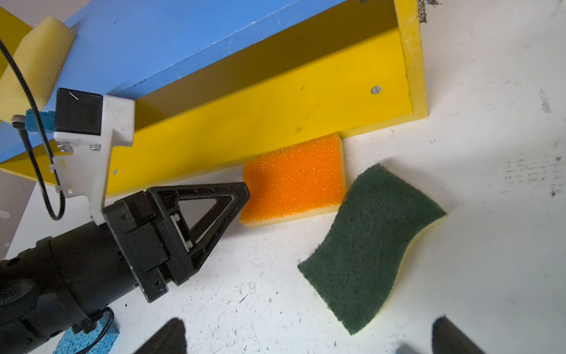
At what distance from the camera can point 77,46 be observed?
0.342 m

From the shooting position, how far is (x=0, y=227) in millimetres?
648

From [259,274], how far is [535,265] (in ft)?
0.736

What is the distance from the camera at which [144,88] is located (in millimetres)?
228

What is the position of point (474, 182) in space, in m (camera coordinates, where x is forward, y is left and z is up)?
(0.198, -0.152, -0.004)

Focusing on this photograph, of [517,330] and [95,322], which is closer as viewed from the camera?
[517,330]

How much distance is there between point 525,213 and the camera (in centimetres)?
17.5

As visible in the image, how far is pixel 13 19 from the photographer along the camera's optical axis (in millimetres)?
419

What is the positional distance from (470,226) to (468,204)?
0.053 feet

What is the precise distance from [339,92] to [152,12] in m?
0.191

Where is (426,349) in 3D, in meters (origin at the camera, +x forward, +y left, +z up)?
(0.179, -0.102, -0.114)

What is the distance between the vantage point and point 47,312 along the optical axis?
177 mm

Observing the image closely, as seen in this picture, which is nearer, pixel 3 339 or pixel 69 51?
pixel 3 339

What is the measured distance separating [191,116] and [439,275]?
1.204 feet

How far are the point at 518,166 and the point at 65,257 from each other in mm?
325

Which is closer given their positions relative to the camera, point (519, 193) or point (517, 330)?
point (517, 330)

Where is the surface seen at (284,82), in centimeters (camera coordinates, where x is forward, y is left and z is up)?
(33.4, -0.4, 11.0)

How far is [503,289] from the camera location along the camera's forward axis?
167mm

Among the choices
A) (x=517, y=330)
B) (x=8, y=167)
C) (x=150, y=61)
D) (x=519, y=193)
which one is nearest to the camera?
(x=517, y=330)

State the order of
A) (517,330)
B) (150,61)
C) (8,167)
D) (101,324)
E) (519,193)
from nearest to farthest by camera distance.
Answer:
(517,330), (519,193), (150,61), (101,324), (8,167)

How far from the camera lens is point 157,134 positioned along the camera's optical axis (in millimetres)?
443

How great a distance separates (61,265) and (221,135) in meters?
0.214

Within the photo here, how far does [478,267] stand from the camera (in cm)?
17.8
